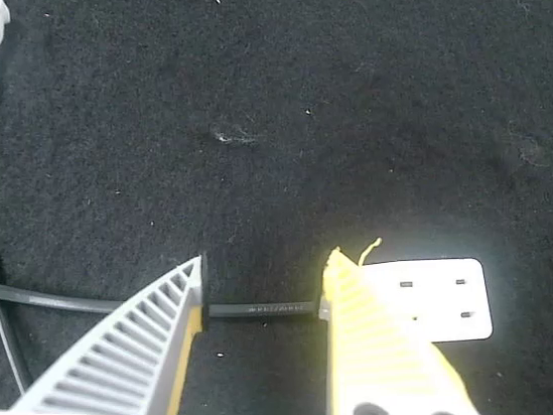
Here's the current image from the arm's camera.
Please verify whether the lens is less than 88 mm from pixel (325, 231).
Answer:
No.
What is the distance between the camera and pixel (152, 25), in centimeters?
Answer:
19.6 cm.
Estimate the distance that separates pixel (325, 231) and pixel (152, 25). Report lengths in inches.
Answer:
4.5 in.
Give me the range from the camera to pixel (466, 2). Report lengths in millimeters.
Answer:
230 mm.
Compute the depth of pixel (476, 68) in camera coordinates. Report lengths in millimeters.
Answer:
220 mm.
